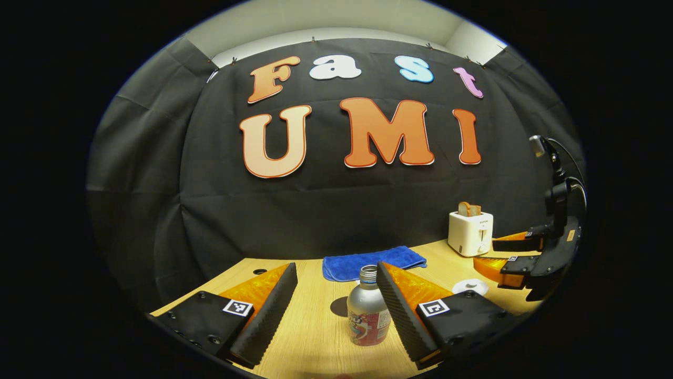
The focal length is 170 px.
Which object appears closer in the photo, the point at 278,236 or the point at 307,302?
the point at 307,302

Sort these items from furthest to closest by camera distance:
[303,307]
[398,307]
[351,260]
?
[351,260] → [303,307] → [398,307]

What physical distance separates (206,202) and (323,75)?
808 mm

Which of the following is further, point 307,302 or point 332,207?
point 332,207

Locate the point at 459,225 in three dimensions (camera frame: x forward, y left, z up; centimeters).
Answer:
(47.5, -44.2, -13.4)

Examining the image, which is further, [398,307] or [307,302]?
[307,302]

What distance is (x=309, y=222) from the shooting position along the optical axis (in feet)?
1.904

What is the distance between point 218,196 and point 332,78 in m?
0.742

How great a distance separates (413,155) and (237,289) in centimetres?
64.0

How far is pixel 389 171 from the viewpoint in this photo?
0.581m

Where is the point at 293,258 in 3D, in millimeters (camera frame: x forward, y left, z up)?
(581, 165, -288)

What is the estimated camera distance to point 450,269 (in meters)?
0.359

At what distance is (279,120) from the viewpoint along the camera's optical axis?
57.4 cm

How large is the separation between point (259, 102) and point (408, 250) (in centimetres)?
88.6

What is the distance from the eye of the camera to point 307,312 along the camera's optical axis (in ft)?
0.885

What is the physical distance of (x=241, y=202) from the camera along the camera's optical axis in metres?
0.575

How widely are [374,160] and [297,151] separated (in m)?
0.274

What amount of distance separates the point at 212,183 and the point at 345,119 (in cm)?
61.7

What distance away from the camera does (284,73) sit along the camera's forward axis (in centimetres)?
57.7

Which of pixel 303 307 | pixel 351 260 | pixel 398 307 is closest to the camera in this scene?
pixel 398 307

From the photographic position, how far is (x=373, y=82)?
1.869 ft

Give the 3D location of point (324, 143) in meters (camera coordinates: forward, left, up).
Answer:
(0.573, 0.044, 0.194)

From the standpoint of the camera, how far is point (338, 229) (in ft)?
1.908
